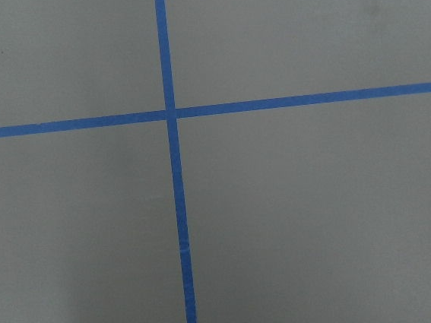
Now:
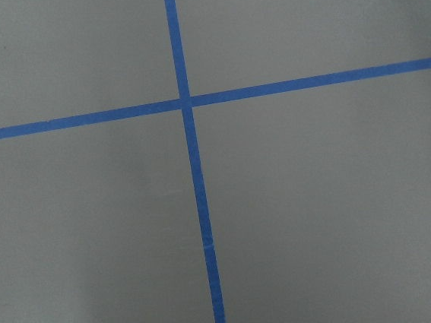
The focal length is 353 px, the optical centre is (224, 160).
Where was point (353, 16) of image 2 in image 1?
[329, 43]
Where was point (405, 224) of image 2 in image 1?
[368, 238]
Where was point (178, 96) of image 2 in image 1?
[164, 108]
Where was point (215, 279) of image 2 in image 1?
[189, 281]
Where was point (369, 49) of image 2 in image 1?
[342, 75]
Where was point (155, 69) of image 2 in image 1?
[144, 81]
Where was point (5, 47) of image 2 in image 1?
[2, 52]
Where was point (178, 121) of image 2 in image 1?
[162, 131]
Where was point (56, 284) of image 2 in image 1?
[37, 280]
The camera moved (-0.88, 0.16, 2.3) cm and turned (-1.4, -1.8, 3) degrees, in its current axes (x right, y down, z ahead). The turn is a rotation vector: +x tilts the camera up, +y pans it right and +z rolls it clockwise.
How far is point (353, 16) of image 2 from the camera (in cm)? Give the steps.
Same point in image 1: (329, 43)
Lens distortion: small
Corrected for the turn = (329, 43) rotated by (1.4, 1.8, -3) degrees = (336, 26)
Disparity in x = 336 − 353 = -17 px
Pixels from centre = 336 − 224 = 112 px
Depth = (focal length × move right − pixels from centre × move ahead) ÷ disparity = (353 × (-0.88) − 112 × 2.3) ÷ (-17) = (-310.64 − 257.6) ÷ (-17) = -568.24 ÷ (-17) = 33.4 cm
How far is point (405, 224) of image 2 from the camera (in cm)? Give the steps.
Same point in image 1: (368, 238)
Lens distortion: small
Corrected for the turn = (368, 238) rotated by (1.4, 1.8, -3) degrees = (384, 222)
Disparity in x = 384 − 405 = -21 px
Pixels from centre = 384 − 224 = 160 px
Depth = (focal length × move right − pixels from centre × move ahead) ÷ disparity = (353 × (-0.88) − 160 × 2.3) ÷ (-21) = (-310.64 − 368) ÷ (-21) = -678.64 ÷ (-21) = 32.3 cm
